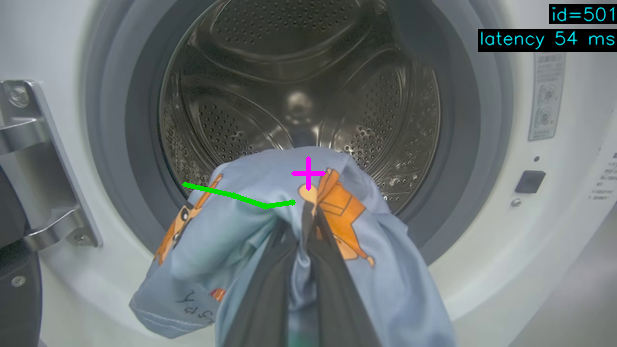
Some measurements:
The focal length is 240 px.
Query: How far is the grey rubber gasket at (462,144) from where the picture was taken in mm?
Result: 204 millimetres
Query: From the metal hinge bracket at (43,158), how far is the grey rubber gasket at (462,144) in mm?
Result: 329 millimetres
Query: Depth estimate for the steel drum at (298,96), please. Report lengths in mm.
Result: 472 millimetres
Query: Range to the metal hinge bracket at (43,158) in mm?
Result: 158 millimetres
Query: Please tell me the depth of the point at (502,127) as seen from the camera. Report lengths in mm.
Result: 178 millimetres
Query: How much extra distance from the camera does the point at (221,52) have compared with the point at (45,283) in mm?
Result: 230 millimetres
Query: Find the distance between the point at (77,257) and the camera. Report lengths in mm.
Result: 204 millimetres
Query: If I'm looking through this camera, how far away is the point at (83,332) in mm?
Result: 228 millimetres
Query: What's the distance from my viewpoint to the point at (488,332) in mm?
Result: 281 millimetres
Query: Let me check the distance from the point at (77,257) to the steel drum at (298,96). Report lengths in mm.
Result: 411 millimetres
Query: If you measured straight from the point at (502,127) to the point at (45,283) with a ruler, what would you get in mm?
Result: 405 millimetres
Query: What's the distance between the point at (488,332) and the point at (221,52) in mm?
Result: 592 millimetres
